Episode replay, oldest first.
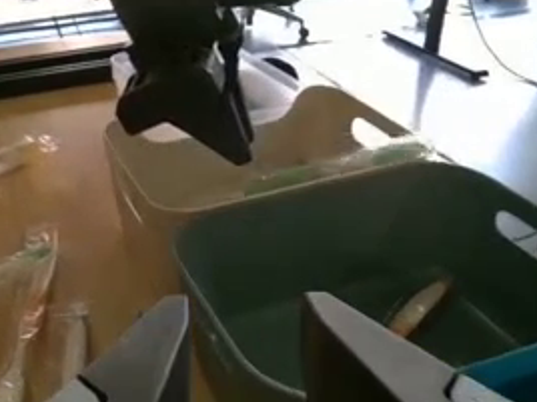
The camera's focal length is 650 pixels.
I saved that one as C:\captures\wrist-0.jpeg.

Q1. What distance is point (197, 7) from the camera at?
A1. approx. 37.1 cm

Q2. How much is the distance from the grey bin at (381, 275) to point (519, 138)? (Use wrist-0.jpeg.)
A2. approx. 238.1 cm

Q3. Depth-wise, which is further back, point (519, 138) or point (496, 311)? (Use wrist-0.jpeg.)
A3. point (519, 138)

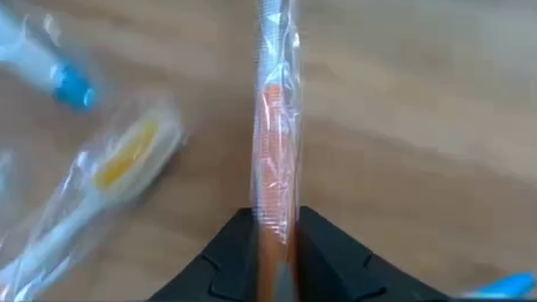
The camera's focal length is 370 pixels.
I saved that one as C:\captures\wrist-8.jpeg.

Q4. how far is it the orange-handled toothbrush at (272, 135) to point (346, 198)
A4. approx. 3.2 cm

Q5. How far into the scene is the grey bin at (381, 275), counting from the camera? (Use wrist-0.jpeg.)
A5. approx. 43.8 cm

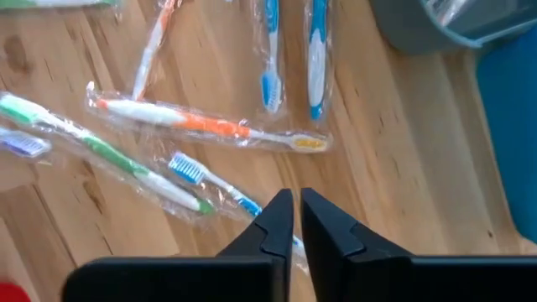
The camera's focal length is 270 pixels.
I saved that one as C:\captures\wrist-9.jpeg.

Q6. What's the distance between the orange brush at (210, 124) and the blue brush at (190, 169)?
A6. approx. 3.9 cm

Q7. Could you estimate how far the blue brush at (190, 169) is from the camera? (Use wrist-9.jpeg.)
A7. approx. 22.2 cm

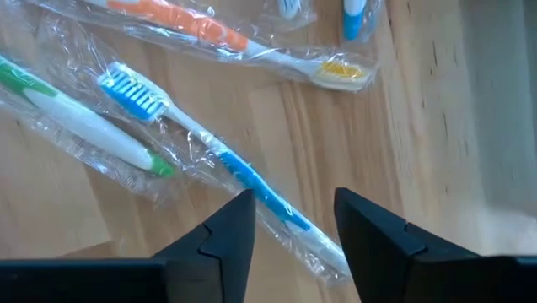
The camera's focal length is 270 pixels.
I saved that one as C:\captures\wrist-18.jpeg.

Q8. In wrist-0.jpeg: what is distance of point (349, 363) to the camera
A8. approx. 8.3 cm

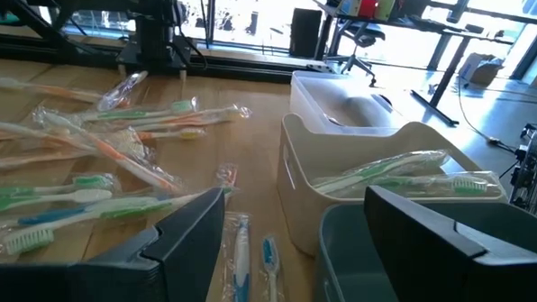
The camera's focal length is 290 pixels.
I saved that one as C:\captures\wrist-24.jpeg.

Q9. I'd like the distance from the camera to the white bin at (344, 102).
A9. approx. 52.9 cm

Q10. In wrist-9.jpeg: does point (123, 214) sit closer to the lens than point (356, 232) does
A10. no

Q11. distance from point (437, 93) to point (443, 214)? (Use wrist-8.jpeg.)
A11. approx. 4.0 cm

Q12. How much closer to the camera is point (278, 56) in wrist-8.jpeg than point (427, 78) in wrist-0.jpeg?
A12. 305.2 cm

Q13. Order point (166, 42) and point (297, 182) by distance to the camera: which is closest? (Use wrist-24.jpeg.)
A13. point (297, 182)

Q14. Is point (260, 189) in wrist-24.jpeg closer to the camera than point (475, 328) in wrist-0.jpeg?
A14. yes

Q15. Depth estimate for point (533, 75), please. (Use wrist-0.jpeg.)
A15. approx. 319.5 cm

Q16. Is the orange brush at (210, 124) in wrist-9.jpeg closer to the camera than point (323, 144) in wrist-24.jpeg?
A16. yes

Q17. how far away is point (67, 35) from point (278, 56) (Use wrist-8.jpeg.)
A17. approx. 6.6 cm

